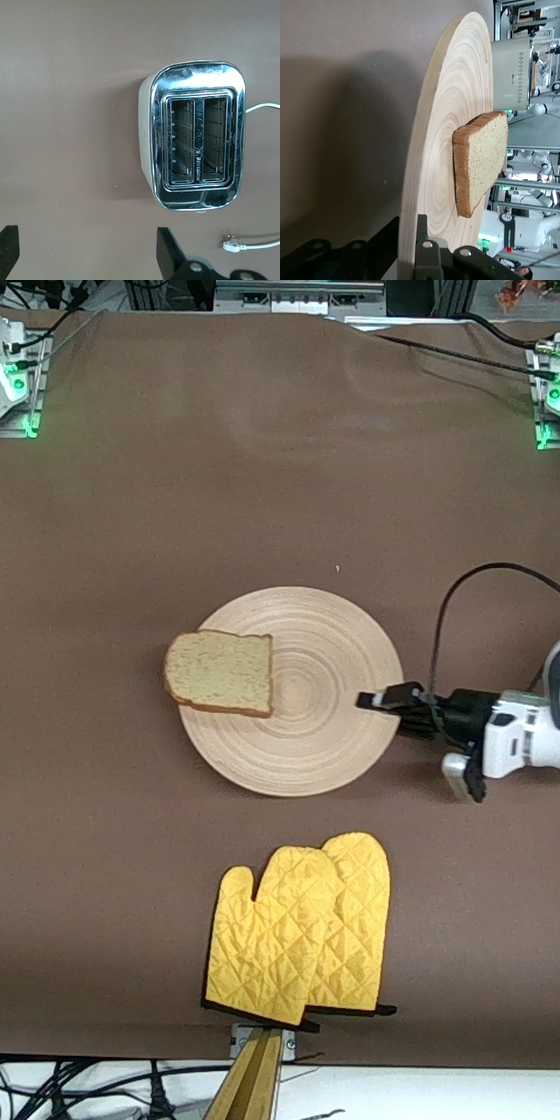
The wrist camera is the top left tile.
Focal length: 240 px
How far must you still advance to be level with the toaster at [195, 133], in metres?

About 0.220 m

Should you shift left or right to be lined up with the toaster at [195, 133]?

Right

